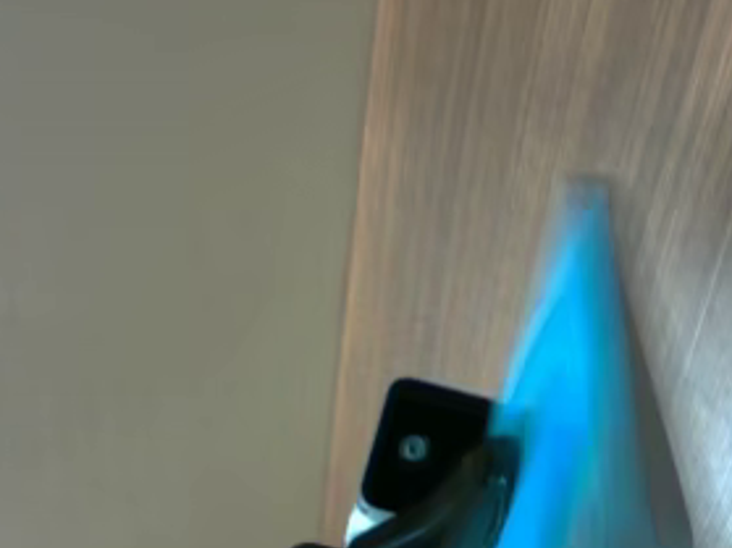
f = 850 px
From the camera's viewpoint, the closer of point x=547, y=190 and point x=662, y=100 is point x=662, y=100.
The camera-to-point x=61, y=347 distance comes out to 545mm.
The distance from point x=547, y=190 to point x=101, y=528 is 398mm.
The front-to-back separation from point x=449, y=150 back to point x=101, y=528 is 98mm.
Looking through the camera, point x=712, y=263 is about 389mm away.
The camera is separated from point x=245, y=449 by 677mm.
